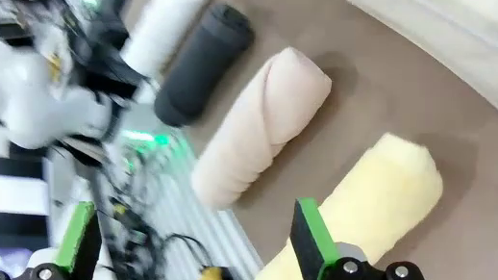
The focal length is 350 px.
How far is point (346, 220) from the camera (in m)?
0.262
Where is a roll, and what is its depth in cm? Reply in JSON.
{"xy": [284, 95], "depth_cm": 35.9}
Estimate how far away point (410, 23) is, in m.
0.255
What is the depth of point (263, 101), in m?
0.369
